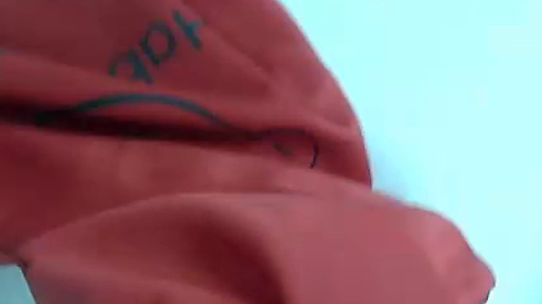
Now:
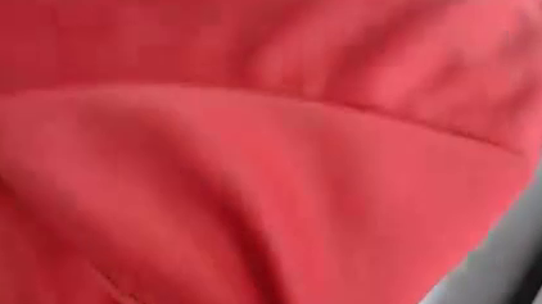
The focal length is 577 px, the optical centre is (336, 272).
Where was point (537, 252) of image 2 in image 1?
out of view
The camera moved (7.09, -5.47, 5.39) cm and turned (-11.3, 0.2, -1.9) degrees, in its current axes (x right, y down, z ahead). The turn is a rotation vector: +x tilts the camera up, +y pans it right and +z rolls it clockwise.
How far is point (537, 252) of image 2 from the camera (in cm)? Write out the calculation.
Match in image 1: out of view, so can't triangulate
Depth by eye ≈ 19.6 cm
